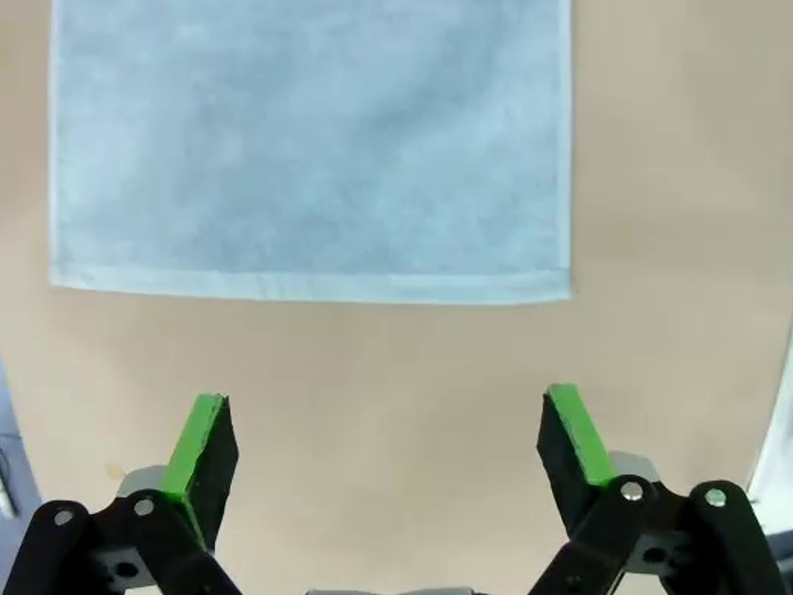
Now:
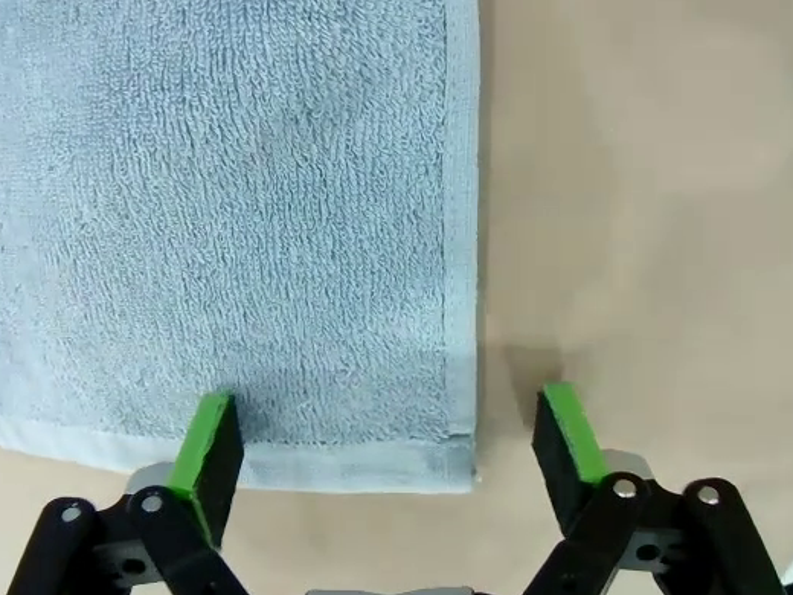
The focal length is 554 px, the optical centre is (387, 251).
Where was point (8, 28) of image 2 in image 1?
[366, 63]
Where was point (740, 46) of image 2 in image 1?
[677, 91]
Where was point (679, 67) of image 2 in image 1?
[651, 101]
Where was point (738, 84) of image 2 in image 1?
[678, 107]
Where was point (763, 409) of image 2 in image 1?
[716, 271]
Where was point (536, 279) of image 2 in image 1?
[596, 189]
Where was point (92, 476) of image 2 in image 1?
[356, 311]
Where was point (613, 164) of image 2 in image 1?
[625, 140]
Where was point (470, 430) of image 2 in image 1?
[569, 266]
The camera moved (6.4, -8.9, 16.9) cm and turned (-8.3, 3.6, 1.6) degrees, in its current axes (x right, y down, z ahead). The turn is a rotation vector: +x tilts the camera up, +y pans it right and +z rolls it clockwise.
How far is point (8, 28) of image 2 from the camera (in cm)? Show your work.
Same point in image 1: (366, 63)
Lens distortion: too large to triangulate
Depth ≈ 11.0 cm
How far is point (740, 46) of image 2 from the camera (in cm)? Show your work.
Same point in image 1: (677, 91)
Lens distortion: too large to triangulate
Depth ≈ 10.9 cm
